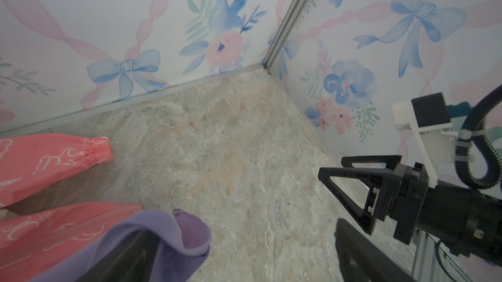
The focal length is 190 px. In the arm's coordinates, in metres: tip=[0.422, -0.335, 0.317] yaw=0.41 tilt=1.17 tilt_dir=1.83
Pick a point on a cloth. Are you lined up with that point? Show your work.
Cloth: pixel (27, 162)
Going straight down, the gripper lands at: (184, 266)
Gap right in the image ≈ -0.256 m
Gap up in the image ≈ 0.116 m
Image right, in the arm's axes = (cos(yaw), sin(yaw)) = (cos(0.41), sin(0.41)) = (0.917, 0.399)
Image up, in the arm's axes = (-sin(yaw), cos(yaw)) = (-0.399, 0.917)
Move = gap right × image right + gap up × image up = -0.256 × (0.917, 0.399) + 0.116 × (-0.399, 0.917) = (-0.281, 0.004) m
New position = tip + move = (0.422, -0.335) + (-0.281, 0.004) = (0.141, -0.331) m
Length of the move = √((-0.281)² + 0.004²) = 0.281 m
Lined up (within 0.02 m)? 0.281 ≥ 0.02, so no
